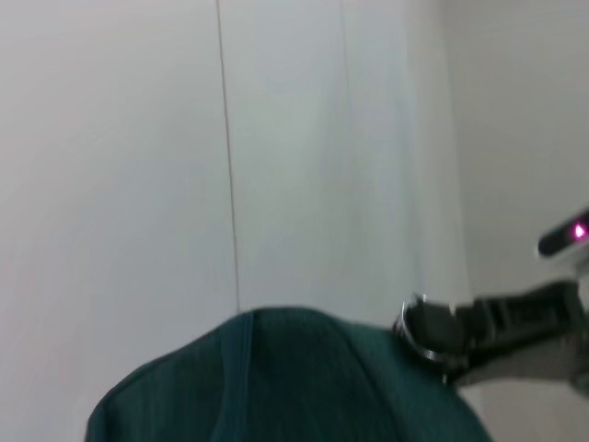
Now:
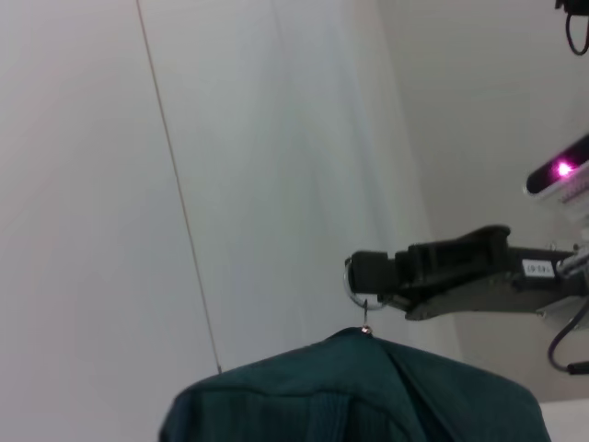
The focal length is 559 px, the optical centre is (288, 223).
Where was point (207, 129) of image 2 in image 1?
[265, 141]
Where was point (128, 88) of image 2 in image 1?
[199, 95]
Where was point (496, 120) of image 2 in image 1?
[550, 169]
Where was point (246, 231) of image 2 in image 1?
[287, 243]
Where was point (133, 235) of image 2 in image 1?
[185, 230]
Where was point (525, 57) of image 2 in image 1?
[588, 111]
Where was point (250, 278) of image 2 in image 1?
[286, 288]
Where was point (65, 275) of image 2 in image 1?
[120, 257]
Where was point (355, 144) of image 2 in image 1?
[404, 174]
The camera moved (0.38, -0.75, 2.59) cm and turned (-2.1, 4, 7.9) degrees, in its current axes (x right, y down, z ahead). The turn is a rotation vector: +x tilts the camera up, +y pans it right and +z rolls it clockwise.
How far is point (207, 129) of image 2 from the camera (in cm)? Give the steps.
Match in image 1: (265, 141)
Lens distortion: small
Without the rotation = (265, 141) rotated by (2.1, -4, -7.9) degrees = (213, 126)
Disparity in x = 213 − 207 = 6 px, too small to triangulate
Depth ≈ 67.8 cm
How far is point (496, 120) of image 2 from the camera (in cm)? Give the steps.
Match in image 1: (550, 169)
Lens distortion: small
Without the rotation = (550, 169) rotated by (2.1, -4, -7.9) degrees = (494, 118)
Disparity in x = 494 − 496 = -2 px, too small to triangulate
Depth ≈ 146.1 cm
